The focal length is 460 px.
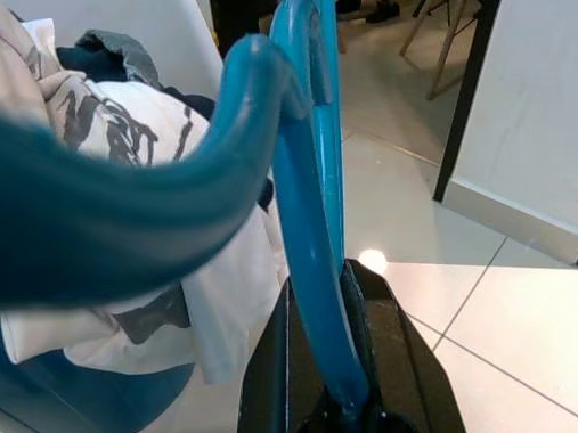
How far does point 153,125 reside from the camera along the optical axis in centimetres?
29.2

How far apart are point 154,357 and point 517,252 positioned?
0.960m

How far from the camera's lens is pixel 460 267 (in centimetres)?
102.3

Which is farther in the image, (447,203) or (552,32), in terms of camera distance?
(447,203)

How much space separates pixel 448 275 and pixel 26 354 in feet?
3.035

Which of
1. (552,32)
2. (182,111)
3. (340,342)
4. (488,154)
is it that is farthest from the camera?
(488,154)

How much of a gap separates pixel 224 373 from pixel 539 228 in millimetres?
918

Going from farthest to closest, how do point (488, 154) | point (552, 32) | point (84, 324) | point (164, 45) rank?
point (488, 154) → point (552, 32) → point (164, 45) → point (84, 324)

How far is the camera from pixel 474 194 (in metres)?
1.066

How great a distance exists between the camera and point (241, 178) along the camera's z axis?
0.054 meters

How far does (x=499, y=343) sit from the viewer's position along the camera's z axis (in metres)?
0.905

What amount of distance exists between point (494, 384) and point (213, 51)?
0.764 m

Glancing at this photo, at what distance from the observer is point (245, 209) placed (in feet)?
0.183

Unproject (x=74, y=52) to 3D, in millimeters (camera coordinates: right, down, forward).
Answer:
(-173, -132, 371)

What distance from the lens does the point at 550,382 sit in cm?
85.3

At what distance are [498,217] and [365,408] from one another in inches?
43.16

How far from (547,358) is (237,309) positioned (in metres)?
0.795

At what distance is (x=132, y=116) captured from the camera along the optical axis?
0.944 feet

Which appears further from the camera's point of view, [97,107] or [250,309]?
[250,309]

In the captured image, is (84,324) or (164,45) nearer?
(84,324)

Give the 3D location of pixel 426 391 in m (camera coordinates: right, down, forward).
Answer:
(0.021, 0.026, 0.069)

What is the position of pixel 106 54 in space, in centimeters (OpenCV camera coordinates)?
(-14.4, -12.8, 36.4)

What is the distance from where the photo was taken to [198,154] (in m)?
0.054
